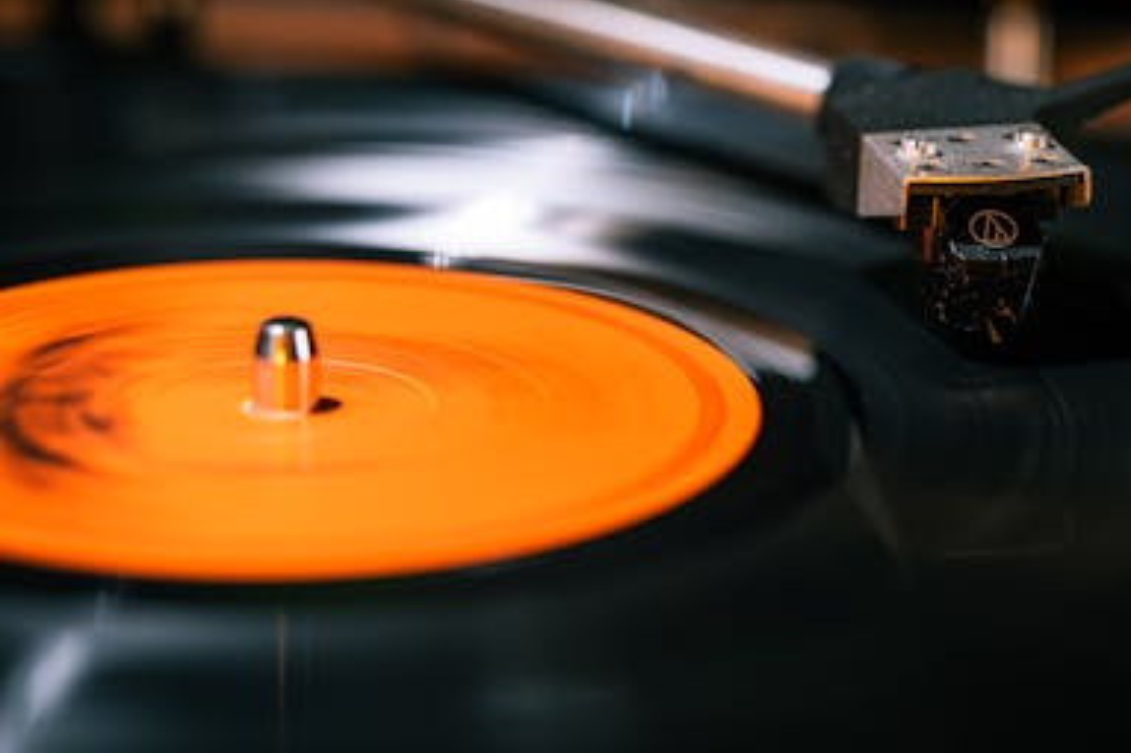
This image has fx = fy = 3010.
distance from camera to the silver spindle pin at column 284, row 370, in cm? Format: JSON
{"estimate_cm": 32.9}

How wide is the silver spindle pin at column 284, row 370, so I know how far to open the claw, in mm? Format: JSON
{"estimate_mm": 7}

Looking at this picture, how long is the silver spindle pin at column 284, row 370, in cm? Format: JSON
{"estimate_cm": 1.1}

